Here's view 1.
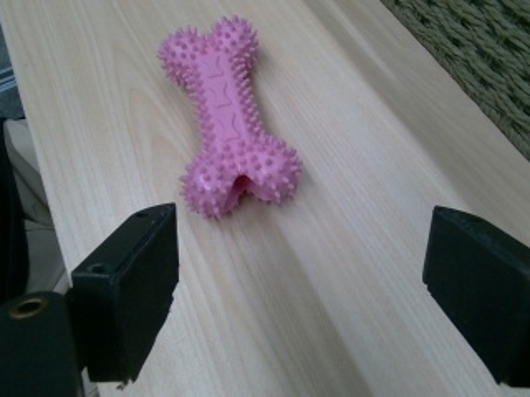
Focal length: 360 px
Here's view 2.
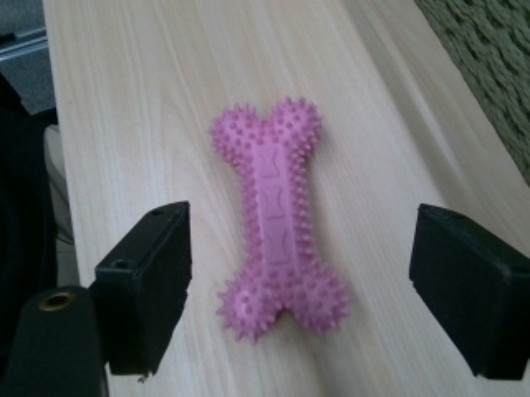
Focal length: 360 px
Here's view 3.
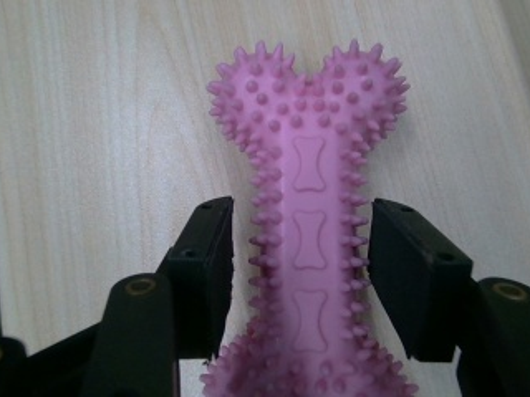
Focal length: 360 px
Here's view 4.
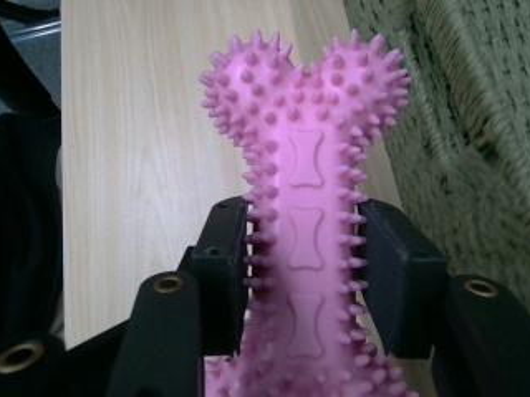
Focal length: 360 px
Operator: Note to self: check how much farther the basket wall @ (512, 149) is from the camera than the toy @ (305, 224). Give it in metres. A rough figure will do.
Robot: Approx. 0.04m.
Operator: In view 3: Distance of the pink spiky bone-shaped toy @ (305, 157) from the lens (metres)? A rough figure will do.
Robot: Approx. 0.09m.
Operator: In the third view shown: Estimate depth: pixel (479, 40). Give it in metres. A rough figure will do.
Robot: Approx. 0.13m.
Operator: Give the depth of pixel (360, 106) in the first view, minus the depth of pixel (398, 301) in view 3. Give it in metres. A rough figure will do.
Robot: 0.13m.
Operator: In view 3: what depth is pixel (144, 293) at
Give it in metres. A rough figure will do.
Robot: Approx. 0.06m.
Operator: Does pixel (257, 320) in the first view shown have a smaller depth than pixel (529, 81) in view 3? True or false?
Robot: False.
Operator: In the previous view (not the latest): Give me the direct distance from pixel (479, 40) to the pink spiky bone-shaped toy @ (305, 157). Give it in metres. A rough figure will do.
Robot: Approx. 0.09m.
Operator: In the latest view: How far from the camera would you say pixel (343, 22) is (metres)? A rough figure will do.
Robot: Approx. 0.28m.
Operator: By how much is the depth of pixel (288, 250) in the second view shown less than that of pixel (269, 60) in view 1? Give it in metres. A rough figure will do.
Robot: 0.07m.
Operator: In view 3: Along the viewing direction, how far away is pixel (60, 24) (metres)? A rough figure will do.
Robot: Approx. 0.14m.
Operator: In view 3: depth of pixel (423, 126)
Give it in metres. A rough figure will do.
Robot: Approx. 0.13m.
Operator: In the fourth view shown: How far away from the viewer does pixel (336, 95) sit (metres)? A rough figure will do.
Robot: Approx. 0.08m.
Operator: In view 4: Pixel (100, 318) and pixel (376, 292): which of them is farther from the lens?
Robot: Pixel (100, 318).
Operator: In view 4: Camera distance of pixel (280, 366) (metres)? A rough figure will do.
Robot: Approx. 0.07m.
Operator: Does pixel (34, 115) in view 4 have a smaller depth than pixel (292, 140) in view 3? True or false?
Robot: False.
